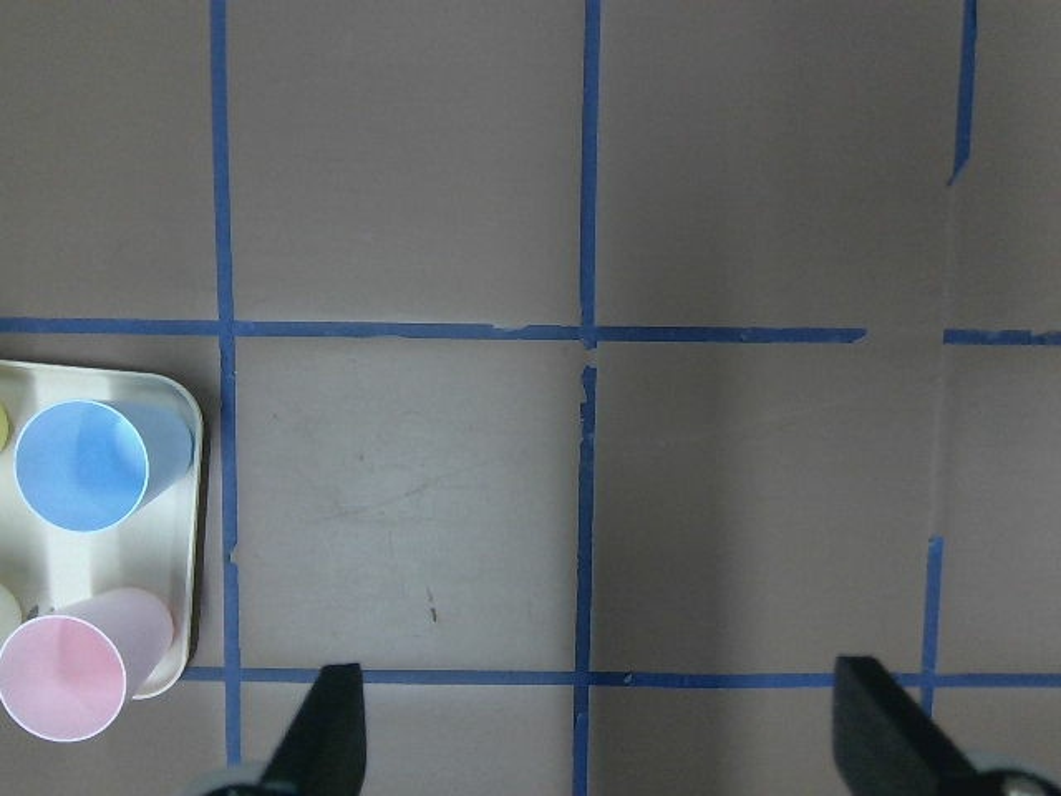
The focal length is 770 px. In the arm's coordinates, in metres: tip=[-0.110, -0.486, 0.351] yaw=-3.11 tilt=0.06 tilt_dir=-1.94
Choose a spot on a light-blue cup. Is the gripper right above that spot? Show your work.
Light-blue cup: at (93, 460)
Going straight down, the gripper lands at: (546, 454)
Offset right in the picture ≈ -0.290 m
Offset up in the picture ≈ 0.006 m
Picture right, in the arm's axes = (cos(yaw), sin(yaw)) = (cos(-3.11), sin(-3.11)) = (-1.000, -0.032)
Picture up, in the arm's axes = (-sin(yaw), cos(yaw)) = (0.032, -1.000)
Move = offset right × picture right + offset up × picture up = -0.290 × (-1.000, -0.032) + 0.006 × (0.032, -1.000) = (0.290, 0.003) m
Goal = tip + move = (-0.110, -0.486) + (0.290, 0.003) = (0.180, -0.483) m
Length of the move = √(0.290² + 0.003²) = 0.290 m
Lined up (within 0.02 m)? 0.290 ≥ 0.02, so no
